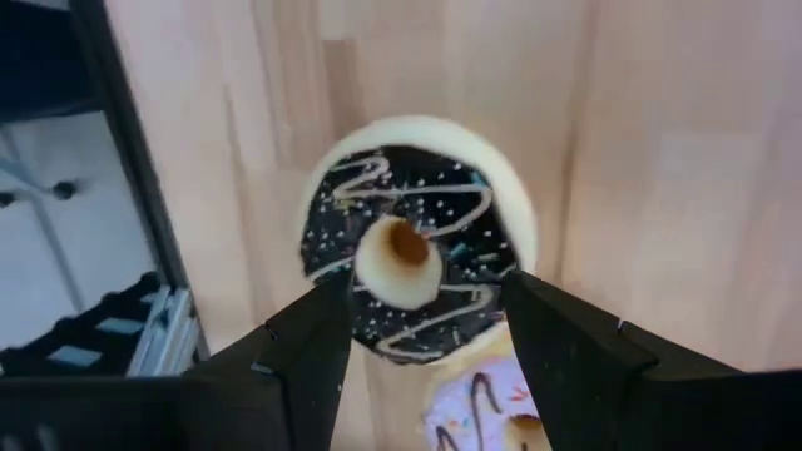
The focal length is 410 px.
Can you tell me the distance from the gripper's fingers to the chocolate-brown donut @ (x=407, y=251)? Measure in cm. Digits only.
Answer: 1.7
